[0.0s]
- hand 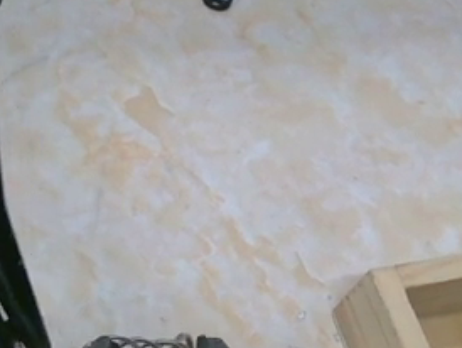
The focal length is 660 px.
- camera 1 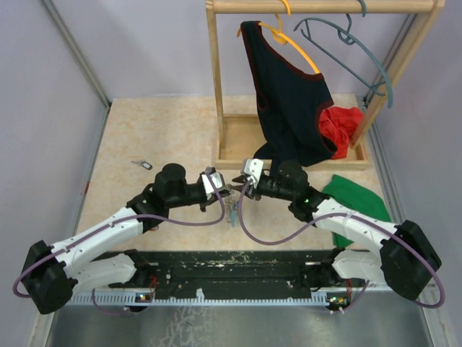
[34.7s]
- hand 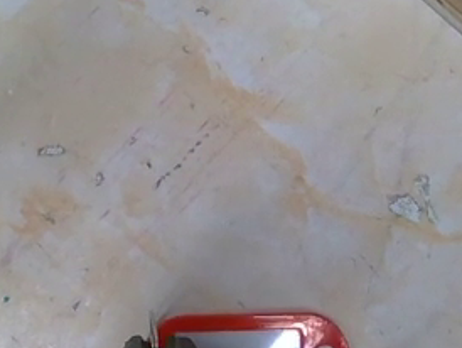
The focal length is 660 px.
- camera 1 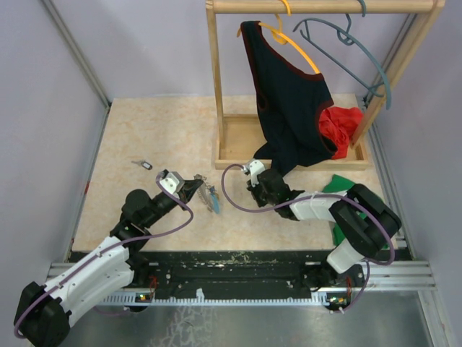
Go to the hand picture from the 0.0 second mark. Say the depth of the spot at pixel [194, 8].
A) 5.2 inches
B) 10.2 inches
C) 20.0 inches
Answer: C
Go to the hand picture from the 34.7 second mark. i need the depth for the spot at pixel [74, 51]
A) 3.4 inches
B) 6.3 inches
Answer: B
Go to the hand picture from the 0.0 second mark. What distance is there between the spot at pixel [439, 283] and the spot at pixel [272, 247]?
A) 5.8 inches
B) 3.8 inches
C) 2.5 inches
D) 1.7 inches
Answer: B
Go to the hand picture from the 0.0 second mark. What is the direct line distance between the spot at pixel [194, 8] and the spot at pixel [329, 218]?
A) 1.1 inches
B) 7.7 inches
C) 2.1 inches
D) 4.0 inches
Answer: B
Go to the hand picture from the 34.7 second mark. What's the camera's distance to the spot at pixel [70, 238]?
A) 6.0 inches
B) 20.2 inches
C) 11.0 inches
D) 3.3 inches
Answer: A
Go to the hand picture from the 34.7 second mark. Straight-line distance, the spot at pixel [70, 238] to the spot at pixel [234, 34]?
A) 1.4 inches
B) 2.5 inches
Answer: B
